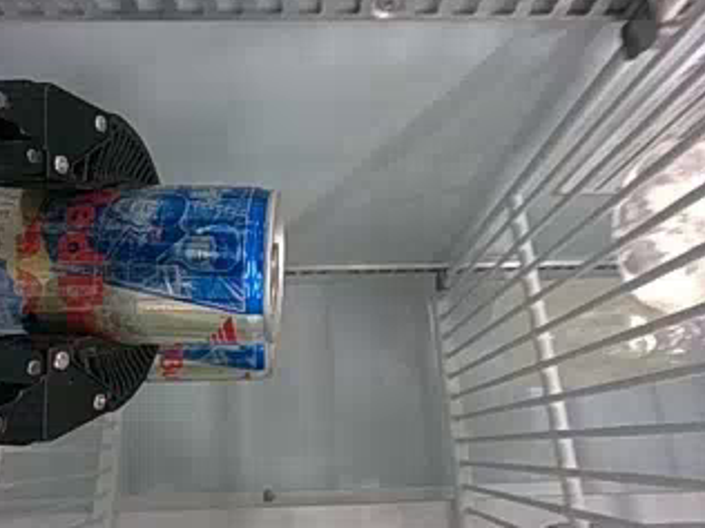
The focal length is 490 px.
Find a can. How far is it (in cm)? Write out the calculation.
Pixel: (132, 266)
Edge pixels: (96, 334), (97, 191)
Apparent span = sqrt((97 - 96)^2 + (334 - 191)^2) = 143 px
Actual span ≈ 4.4 cm
Distance from the camera = focal length * actual span / apparent span = 490 * 4.4 / 143 = 15.1 cm
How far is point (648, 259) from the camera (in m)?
0.18
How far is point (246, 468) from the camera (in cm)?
40.8
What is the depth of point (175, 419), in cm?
41.8
